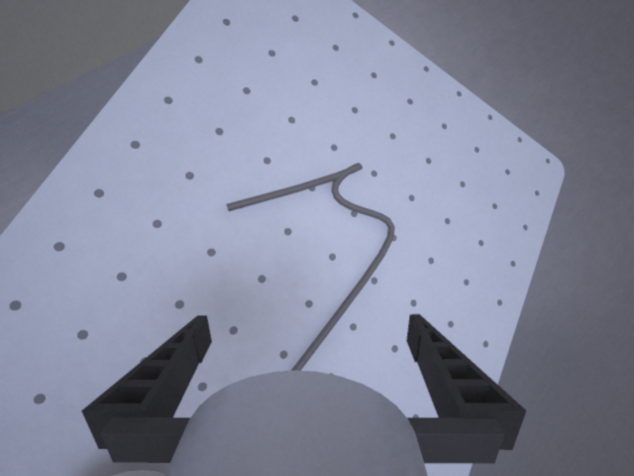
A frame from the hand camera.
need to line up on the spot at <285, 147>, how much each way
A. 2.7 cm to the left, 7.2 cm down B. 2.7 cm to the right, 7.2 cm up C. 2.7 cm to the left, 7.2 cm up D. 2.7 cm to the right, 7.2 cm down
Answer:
C.
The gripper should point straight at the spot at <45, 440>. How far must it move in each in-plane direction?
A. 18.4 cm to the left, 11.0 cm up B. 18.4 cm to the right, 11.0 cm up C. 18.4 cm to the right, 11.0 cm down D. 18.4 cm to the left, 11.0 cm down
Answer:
D.
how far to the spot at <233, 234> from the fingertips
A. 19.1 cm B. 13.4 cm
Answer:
B.
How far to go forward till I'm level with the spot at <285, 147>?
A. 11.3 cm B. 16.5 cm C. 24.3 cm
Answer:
B.
